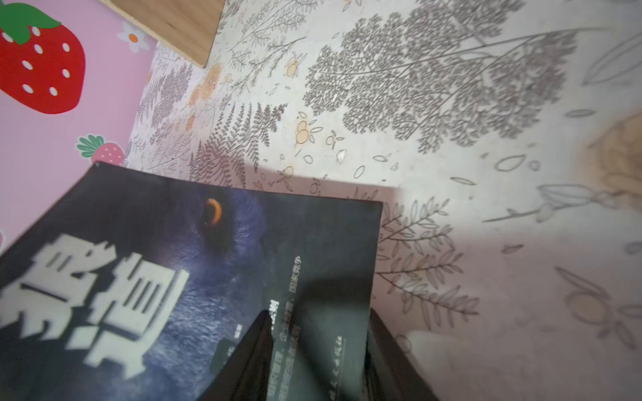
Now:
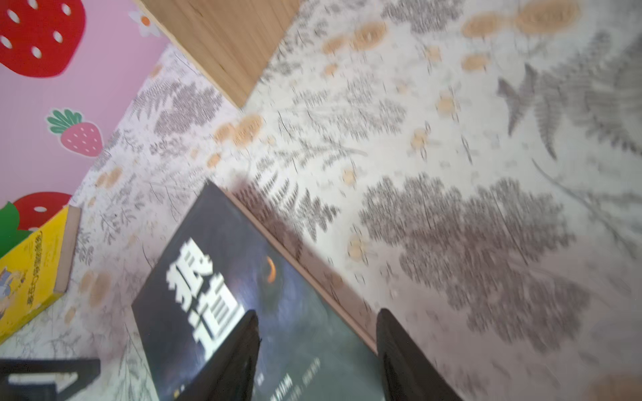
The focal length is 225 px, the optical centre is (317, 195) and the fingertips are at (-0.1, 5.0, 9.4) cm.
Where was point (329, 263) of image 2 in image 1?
[281, 160]
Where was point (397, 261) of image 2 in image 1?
[341, 122]
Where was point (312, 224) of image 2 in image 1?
[265, 132]
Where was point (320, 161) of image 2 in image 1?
[266, 70]
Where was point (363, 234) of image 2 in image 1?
[308, 115]
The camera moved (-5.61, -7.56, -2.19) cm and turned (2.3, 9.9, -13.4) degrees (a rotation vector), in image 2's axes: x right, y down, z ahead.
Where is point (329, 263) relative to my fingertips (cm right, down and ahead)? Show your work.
In image 1: (281, 160)
Lens distortion: small
With the camera's turn undone = (281, 160) rotated by (-2.3, -9.9, 13.4) degrees = (249, 156)
Shift in y = 156 - 263 = -107 px
Pixels from centre = 156 - 195 = -39 px
Depth = (focal length * move down - pixels from centre * move ahead) / shift = (225 * (-7.56) - (-39) * (-2.19)) / (-107) = (-1701 - 85.41) / (-107) = -1786.41 / (-107) = 16.7 cm
Right of the camera: about 0.9 cm
Down from the camera: about 4.7 cm
From the fingertips = (right, down, depth) - fingertips = (0.9, 4.7, 16.7) - (-0.1, 5.0, 9.4) = (1.0, -0.3, 7.3) cm
Between the fingers? no
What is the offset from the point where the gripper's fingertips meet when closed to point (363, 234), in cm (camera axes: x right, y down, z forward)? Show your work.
In image 1: (308, 115)
Lens distortion: small
With the camera's turn undone = (308, 115) rotated by (-2.3, -9.9, 13.4) degrees = (287, 119)
Shift in y = 119 - 234 = -115 px
Pixels from centre = 119 - 195 = -76 px
Depth = (focal length * move down - pixels from centre * move ahead) / shift = (225 * (-7.56) - (-76) * (-2.19)) / (-115) = (-1701 - 166.44) / (-115) = -1867.44 / (-115) = 16.2 cm
Right of the camera: about 3.3 cm
Down from the camera: about 2.6 cm
From the fingertips = (right, down, depth) - fingertips = (3.3, 2.6, 16.2) - (-0.1, 5.0, 9.4) = (3.4, -2.4, 6.8) cm
Between the fingers? no
